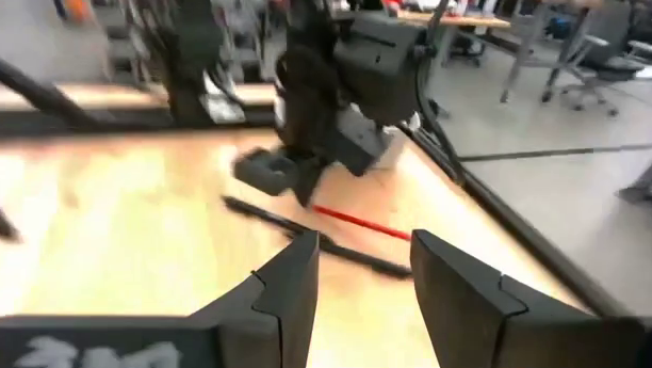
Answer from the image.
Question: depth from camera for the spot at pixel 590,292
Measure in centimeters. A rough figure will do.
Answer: Close to 34 centimeters.

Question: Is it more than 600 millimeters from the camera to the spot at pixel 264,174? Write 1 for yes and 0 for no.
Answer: 0

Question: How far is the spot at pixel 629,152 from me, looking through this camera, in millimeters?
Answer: Somewhere near 2832 millimeters.

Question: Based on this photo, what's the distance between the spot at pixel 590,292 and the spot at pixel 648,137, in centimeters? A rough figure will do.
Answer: 395 centimeters or so.

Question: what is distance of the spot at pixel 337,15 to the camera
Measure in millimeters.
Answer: It's about 272 millimeters away.

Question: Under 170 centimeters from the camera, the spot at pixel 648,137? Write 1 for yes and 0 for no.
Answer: 0

